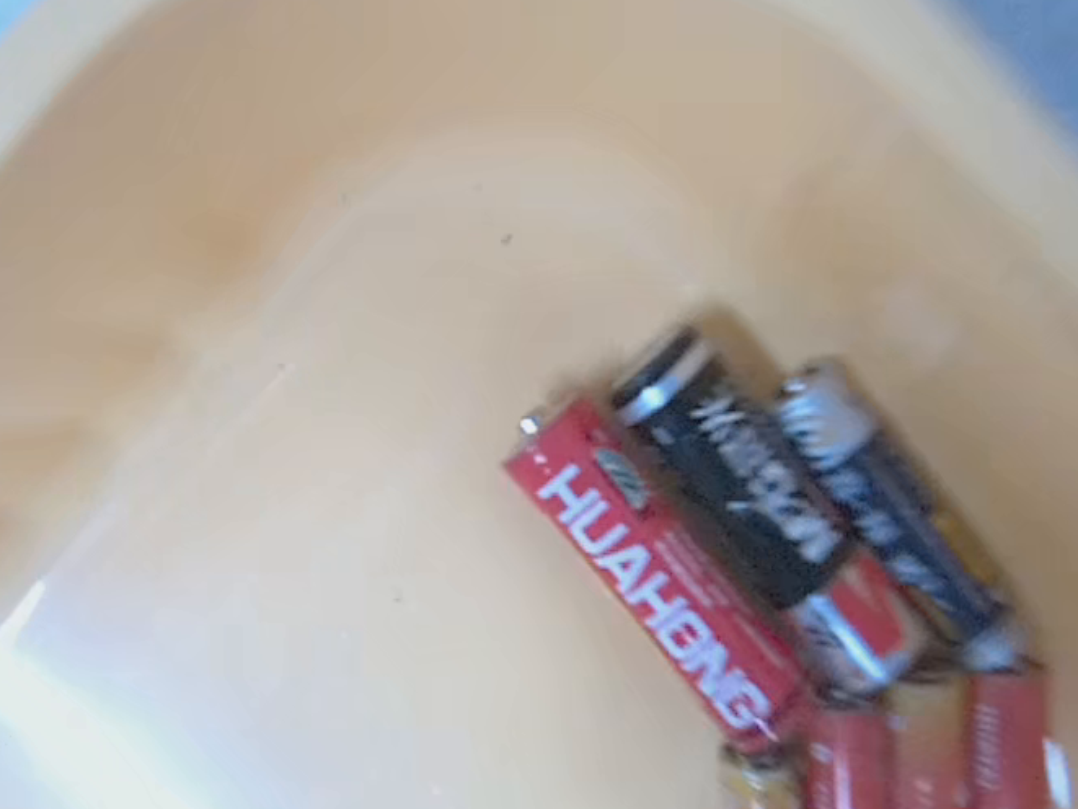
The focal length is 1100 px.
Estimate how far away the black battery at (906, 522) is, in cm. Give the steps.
True span ≈ 4.4 cm
Edge pixels: (791, 377), (1015, 659)
Span in the image = sqrt((1015 - 791)^2 + (659 - 377)^2) = 360 px
Distance from the camera = focal length * true span / span in the image = 1100 * 4.4 / 360 = 13.4 cm
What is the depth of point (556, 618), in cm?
15.2
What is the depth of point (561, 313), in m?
0.145
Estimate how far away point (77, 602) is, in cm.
15.7
